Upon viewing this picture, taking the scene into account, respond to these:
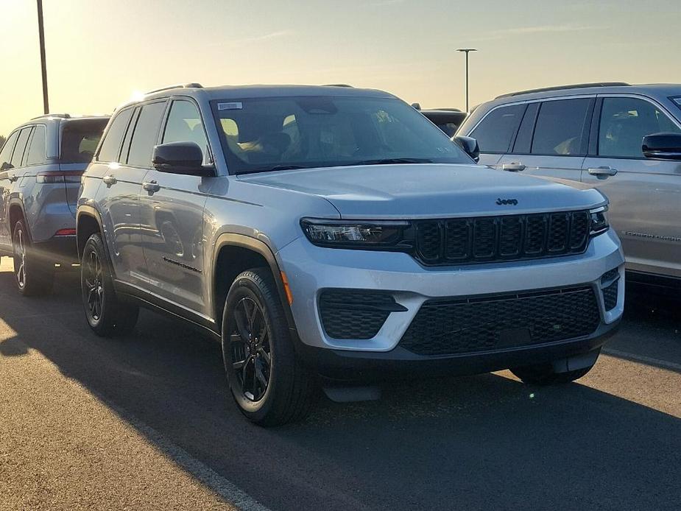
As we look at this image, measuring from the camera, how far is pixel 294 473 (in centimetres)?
434

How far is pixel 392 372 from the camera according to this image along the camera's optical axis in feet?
14.6

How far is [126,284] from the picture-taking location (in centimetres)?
702

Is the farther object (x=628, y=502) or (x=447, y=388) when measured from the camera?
(x=447, y=388)

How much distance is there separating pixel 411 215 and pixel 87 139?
22.8 feet

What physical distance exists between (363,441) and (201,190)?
1.86m

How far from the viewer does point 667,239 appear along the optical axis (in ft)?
23.6

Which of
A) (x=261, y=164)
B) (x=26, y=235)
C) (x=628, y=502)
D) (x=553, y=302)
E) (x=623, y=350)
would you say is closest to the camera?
(x=628, y=502)

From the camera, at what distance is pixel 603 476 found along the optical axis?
4211 millimetres

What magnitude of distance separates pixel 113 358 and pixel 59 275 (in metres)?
6.00

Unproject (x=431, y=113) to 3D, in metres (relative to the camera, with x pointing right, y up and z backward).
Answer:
(1.22, 1.92, -12.72)

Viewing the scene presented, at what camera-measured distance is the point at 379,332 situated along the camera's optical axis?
174 inches

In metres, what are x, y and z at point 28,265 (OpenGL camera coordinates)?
(-3.36, -0.11, -10.16)

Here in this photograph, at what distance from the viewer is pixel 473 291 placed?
442 centimetres

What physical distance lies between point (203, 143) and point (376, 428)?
6.96ft

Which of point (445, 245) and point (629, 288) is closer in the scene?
point (445, 245)

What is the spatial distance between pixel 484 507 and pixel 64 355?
4.19 metres

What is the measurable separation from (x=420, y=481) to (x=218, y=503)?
895 mm

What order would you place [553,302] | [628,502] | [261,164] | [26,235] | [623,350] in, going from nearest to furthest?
[628,502] → [553,302] → [261,164] → [623,350] → [26,235]

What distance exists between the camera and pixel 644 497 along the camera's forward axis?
13.0 ft

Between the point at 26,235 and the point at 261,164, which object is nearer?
the point at 261,164

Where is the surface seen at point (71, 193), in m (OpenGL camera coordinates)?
(-2.87, 0.66, -10.06)

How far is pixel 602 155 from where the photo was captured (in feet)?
25.9
